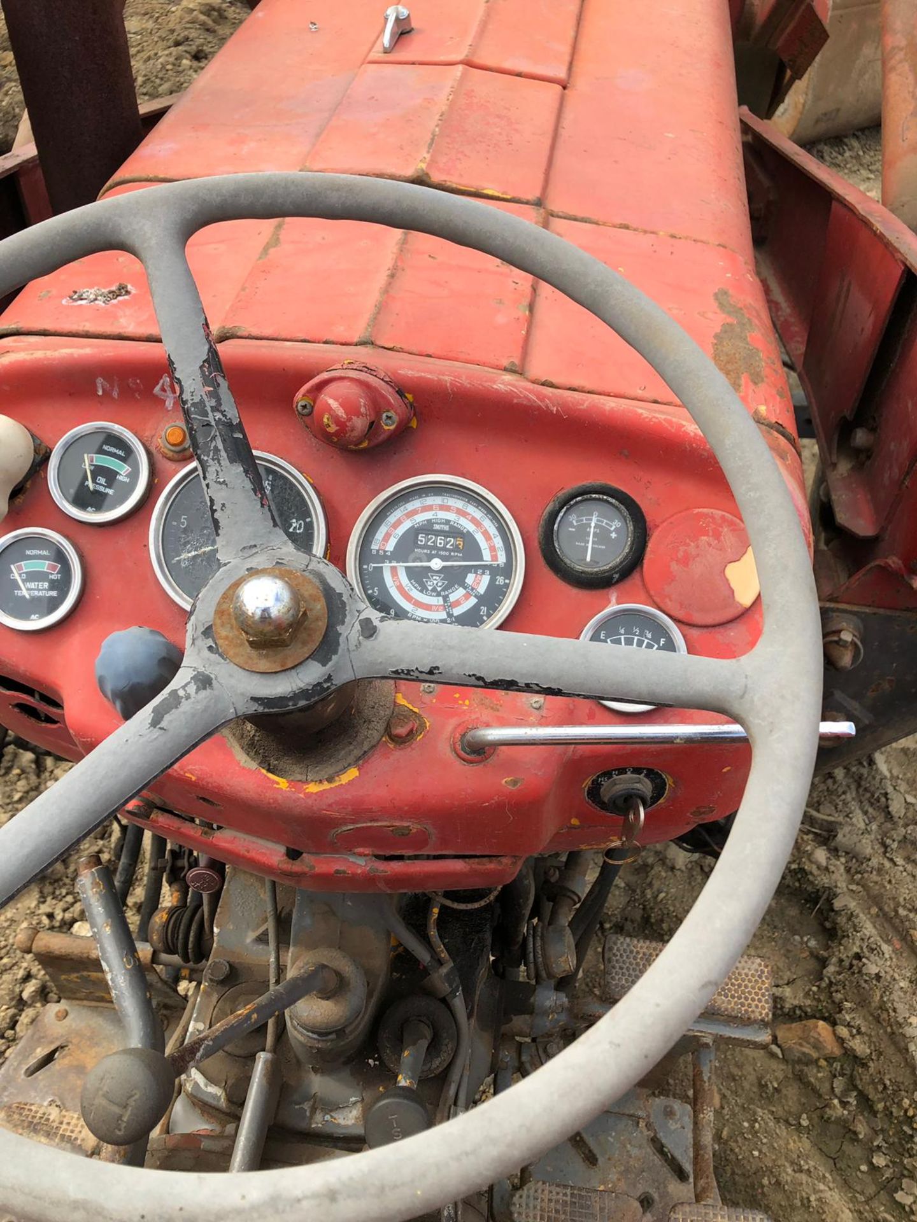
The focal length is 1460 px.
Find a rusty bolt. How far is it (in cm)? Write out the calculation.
Position in the image: (267, 610)
Endpoints: (257, 573), (274, 646)
Apparent size = sqrt((274 - 257)^2 + (646 - 573)^2) = 75 px
Physical size ≈ 3.3 cm
Depth = focal length * physical size / apparent size = 1460 * 3.3 / 75 = 64.2 cm
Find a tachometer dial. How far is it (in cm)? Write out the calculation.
Position in the image: (197, 532)
Endpoints: (149, 551), (316, 494)
Apparent size = sqrt((316 - 149)^2 + (551 - 494)^2) = 176 px
Physical size ≈ 10.1 cm
Depth = focal length * physical size / apparent size = 1460 * 10.1 / 176 = 83.8 cm
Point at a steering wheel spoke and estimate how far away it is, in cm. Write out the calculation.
Position in the image: (547, 667)
Endpoints: (356, 645), (745, 686)
Apparent size = sqrt((745 - 356)^2 + (686 - 645)^2) = 391 px
Physical size ≈ 17.3 cm
Depth = focal length * physical size / apparent size = 1460 * 17.3 / 391 = 64.6 cm
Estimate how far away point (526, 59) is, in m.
1.180
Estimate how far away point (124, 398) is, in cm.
87.3
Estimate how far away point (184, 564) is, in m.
0.833
